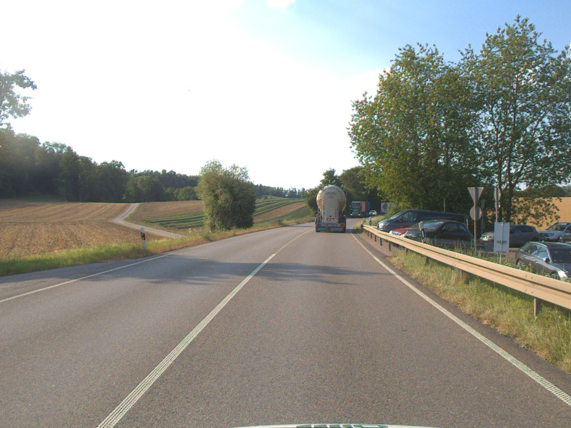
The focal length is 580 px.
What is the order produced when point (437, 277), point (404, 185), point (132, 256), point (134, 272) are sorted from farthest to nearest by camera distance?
point (404, 185) → point (132, 256) → point (134, 272) → point (437, 277)

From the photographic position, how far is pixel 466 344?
6.81 meters

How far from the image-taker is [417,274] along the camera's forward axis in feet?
47.5

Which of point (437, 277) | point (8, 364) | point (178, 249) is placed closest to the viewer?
point (8, 364)

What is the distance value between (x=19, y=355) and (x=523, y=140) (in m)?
38.1

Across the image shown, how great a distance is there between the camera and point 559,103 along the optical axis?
3902 centimetres

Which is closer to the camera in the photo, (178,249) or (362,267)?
(362,267)

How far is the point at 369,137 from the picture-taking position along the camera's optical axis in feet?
143

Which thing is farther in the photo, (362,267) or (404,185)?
(404,185)

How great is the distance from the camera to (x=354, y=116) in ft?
148

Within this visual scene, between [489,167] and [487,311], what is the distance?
32.8m

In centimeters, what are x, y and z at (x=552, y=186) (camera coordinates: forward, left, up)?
(4368, -2066, 201)

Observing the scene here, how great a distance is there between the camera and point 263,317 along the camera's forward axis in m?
8.52

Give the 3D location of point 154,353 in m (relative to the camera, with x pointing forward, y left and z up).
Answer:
(6.31, 1.41, -1.44)

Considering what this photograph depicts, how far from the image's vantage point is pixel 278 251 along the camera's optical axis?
22.7 meters

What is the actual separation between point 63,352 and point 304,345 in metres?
2.64

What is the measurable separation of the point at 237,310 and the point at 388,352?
3394 mm

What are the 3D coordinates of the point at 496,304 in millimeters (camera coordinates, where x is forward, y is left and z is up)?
(9471, -3523, -1432)

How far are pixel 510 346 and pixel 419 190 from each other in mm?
35511

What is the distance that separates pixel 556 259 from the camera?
2023cm

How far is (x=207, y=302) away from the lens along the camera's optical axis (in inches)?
390

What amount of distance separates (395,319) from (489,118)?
116 feet
